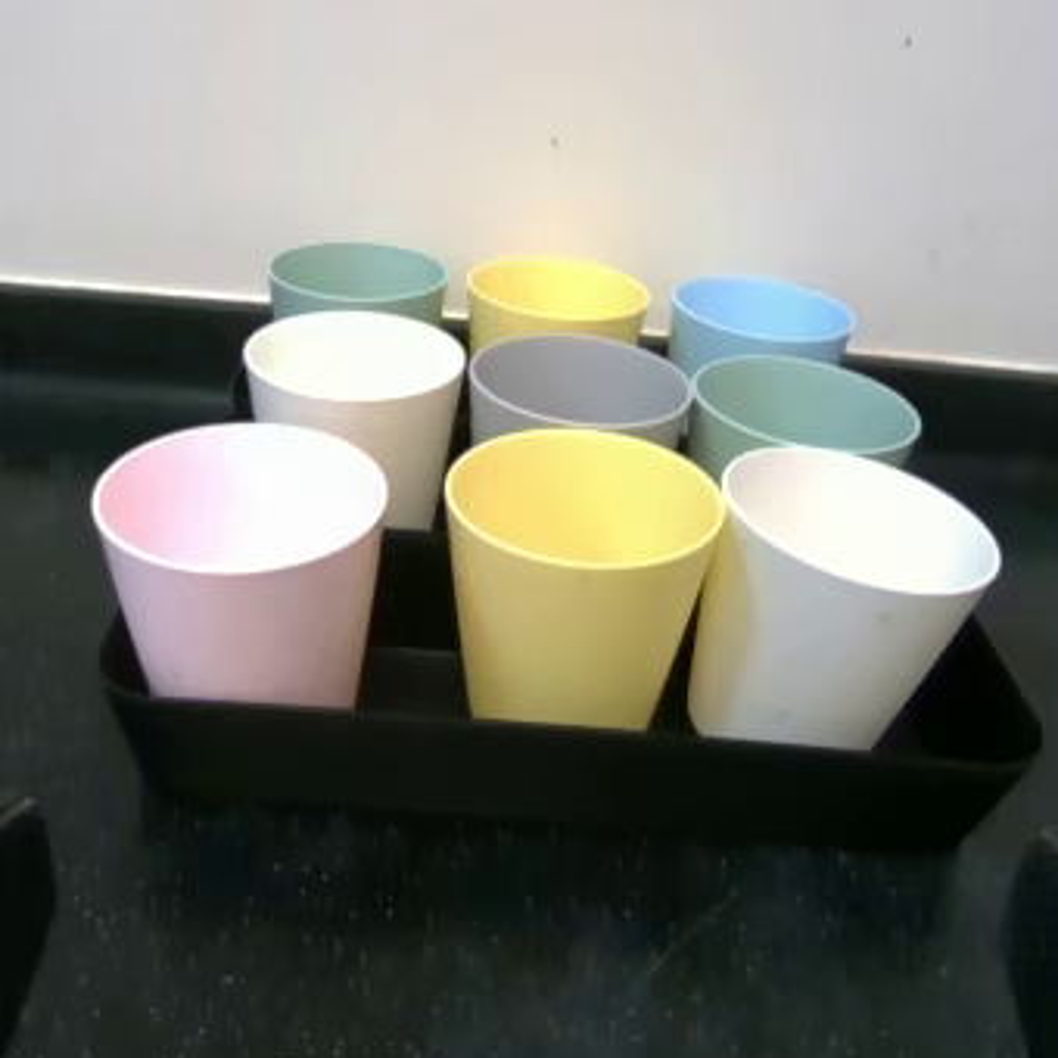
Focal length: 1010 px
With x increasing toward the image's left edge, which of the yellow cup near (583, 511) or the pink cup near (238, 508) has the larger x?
the pink cup
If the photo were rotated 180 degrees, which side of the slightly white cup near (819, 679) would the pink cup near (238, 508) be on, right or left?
right
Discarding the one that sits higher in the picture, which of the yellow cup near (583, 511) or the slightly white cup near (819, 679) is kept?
the slightly white cup
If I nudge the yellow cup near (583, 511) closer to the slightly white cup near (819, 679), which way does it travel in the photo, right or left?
right
